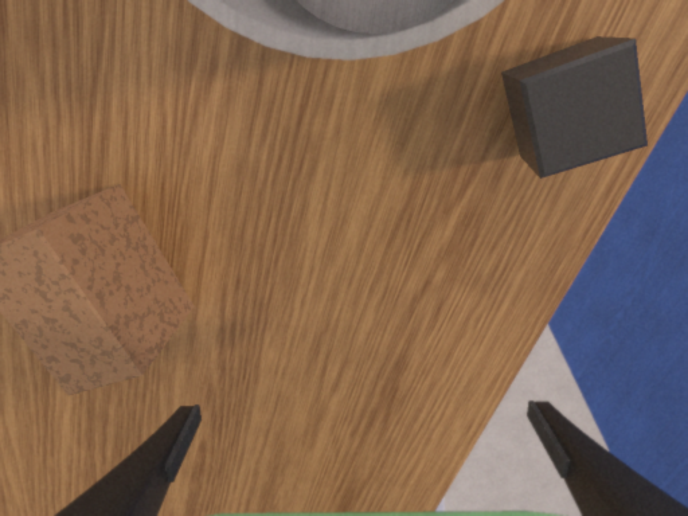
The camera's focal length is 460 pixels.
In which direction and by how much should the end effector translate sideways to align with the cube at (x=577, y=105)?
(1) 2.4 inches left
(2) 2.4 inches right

2

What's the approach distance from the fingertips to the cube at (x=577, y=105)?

1.2 inches

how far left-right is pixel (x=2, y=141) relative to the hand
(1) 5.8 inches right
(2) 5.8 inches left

2

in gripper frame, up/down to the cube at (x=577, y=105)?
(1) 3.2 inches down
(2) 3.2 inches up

2

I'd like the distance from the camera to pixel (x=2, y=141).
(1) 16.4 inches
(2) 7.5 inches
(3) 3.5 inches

2

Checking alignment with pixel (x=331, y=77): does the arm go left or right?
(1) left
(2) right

1

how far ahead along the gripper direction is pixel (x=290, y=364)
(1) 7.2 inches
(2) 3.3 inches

2

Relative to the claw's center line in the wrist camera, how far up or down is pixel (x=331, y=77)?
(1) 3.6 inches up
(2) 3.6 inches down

1

